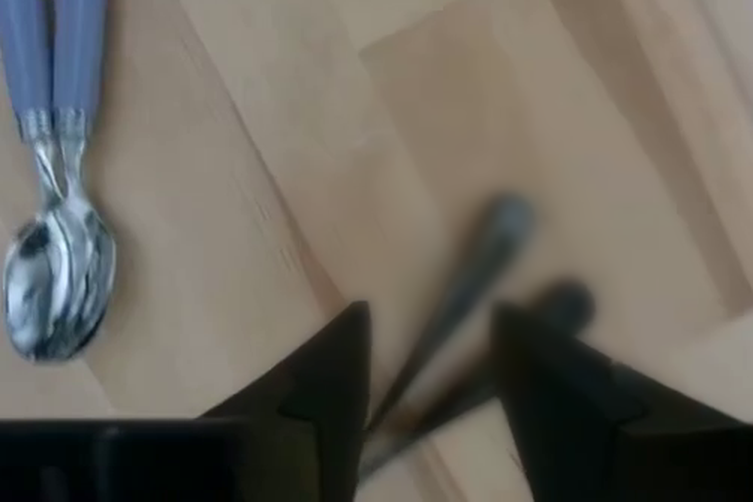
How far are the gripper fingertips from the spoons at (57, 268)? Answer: 0.129 m.
